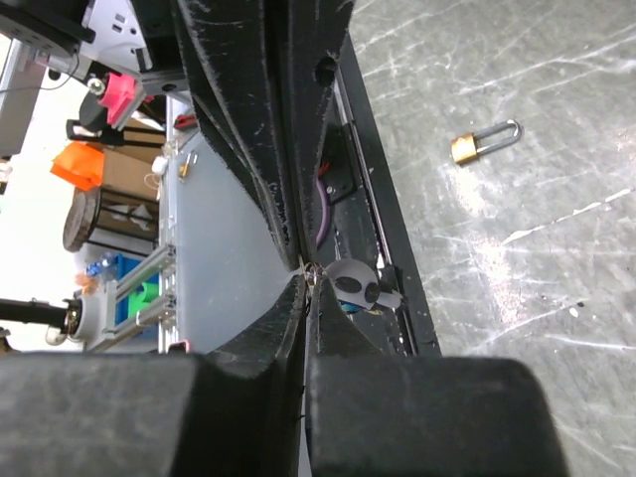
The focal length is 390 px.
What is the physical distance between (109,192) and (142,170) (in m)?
0.251

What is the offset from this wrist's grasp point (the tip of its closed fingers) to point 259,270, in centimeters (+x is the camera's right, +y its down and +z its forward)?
(-10.4, 3.9, 50.4)

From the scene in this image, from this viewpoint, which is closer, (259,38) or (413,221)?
(259,38)

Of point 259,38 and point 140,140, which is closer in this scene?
point 259,38

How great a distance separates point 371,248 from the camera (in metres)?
0.511

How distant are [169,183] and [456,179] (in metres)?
0.758

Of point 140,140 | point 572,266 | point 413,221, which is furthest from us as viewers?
point 140,140

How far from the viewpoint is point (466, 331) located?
1.328 ft

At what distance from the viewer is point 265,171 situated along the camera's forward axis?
0.437ft

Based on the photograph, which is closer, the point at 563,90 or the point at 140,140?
the point at 563,90

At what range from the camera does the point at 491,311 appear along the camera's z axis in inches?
15.47

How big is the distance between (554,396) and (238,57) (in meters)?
0.376

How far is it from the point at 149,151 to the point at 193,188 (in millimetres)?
1600

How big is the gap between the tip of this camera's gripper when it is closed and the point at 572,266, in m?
0.309

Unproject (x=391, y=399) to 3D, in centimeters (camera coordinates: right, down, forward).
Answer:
(0.5, 1.3, 3.1)

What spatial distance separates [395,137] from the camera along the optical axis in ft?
1.738

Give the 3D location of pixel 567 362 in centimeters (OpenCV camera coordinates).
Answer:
(21.3, 11.0, 33.9)

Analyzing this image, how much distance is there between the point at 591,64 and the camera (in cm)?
38.2

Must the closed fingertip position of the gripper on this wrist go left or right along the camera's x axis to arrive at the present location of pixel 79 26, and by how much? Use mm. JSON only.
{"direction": "left", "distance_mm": 230}

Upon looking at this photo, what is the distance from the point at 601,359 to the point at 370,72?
473 millimetres

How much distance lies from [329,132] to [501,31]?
10.27 inches

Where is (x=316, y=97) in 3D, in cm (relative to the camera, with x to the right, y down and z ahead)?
(-0.3, -4.4, 12.5)

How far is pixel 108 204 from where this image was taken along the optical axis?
7.299 feet

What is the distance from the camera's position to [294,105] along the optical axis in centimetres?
12.3

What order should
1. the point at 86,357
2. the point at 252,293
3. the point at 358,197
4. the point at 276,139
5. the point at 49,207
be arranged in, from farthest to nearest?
the point at 49,207
the point at 252,293
the point at 358,197
the point at 276,139
the point at 86,357

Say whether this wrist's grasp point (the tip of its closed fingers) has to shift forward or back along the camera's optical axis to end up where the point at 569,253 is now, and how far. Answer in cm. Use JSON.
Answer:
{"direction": "forward", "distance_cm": 20.9}

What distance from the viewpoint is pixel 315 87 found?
0.401 feet
